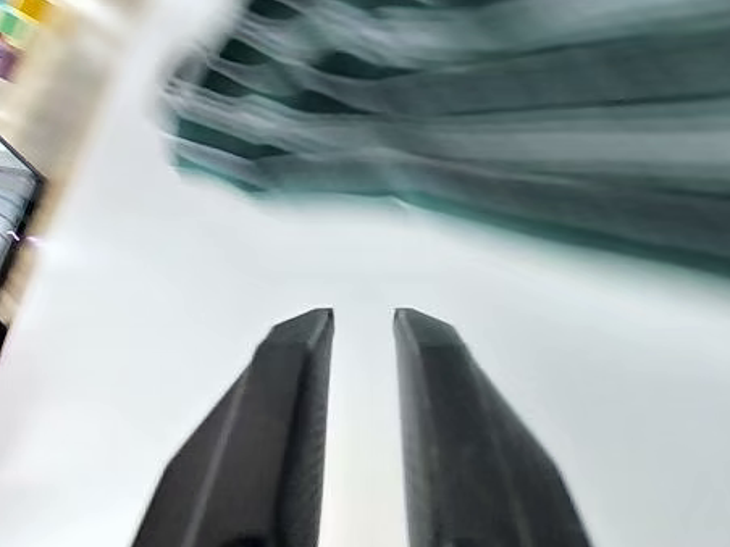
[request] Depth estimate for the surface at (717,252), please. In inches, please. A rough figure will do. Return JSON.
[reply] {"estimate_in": 4}
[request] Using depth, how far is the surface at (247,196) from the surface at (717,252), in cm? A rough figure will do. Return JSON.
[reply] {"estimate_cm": 18}
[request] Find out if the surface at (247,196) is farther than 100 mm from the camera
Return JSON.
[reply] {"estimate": true}
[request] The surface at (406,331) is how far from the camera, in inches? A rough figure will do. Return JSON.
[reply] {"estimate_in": 3}
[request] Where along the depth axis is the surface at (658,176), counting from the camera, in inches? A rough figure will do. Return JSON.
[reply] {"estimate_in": 5}
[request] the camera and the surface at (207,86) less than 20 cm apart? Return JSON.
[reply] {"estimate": false}
